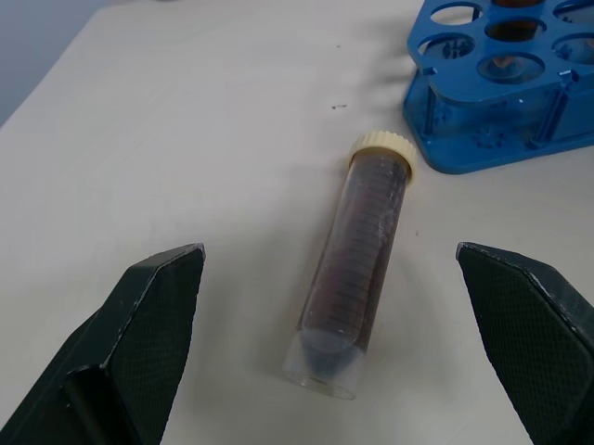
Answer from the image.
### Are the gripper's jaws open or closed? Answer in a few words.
They are open.

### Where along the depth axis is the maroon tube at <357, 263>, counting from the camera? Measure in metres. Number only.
0.138

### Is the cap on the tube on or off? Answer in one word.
On

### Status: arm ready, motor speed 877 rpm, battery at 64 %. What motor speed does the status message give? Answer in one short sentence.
The motor speed is 877 rpm.

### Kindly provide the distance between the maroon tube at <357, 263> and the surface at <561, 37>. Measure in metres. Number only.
0.155

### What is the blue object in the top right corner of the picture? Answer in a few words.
A blue tube rack

